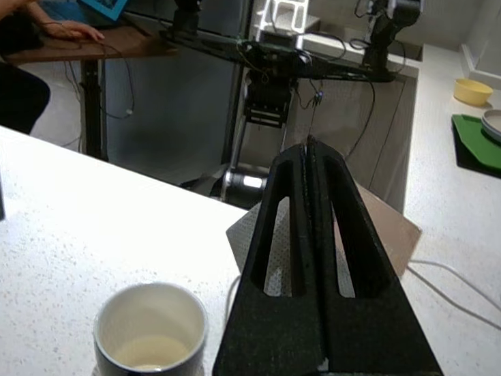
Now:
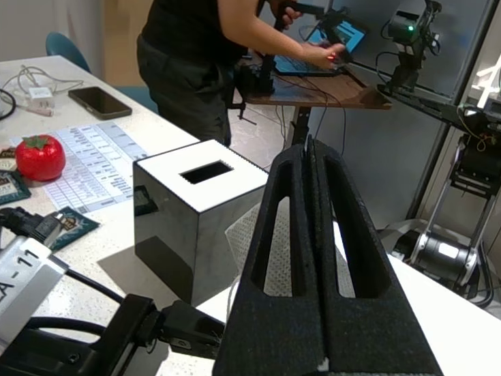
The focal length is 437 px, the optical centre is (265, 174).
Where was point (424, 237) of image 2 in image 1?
[229, 173]
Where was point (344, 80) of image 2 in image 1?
[127, 31]
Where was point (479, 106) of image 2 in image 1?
[256, 40]
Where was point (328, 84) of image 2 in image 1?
[108, 36]
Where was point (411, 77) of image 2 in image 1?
[191, 20]
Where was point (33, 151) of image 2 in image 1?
out of view
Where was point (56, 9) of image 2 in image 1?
out of view
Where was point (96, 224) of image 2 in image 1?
out of view
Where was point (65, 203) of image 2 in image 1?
out of view
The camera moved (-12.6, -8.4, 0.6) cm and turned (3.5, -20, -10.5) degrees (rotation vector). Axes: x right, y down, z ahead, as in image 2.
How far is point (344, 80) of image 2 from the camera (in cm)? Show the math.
Match in image 1: (127, 31)
Lens distortion: small
Corrected for the turn = (127, 31) rotated by (-3.5, 20, 10.5) degrees = (308, 57)
Disparity in x = 308 - 344 = -36 px
Pixels from centre = 308 - 265 = 43 px
Depth = (focal length * move right - pixels from centre * move ahead) / disparity = (437 * (-12.6) - 43 * 0.6) / (-36) = (-5506.2 - 25.8) / (-36) = -5532 / (-36) = 153.7 cm
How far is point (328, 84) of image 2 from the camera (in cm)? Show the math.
Match in image 1: (108, 36)
Lens distortion: small
Corrected for the turn = (108, 36) rotated by (-3.5, 20, 10.5) degrees = (290, 60)
Disparity in x = 290 - 328 = -38 px
Pixels from centre = 290 - 265 = 25 px
Depth = (focal length * move right - pixels from centre * move ahead) / disparity = (437 * (-12.6) - 25 * 0.6) / (-38) = (-5506.2 - 15) / (-38) = -5521.2 / (-38) = 145.3 cm
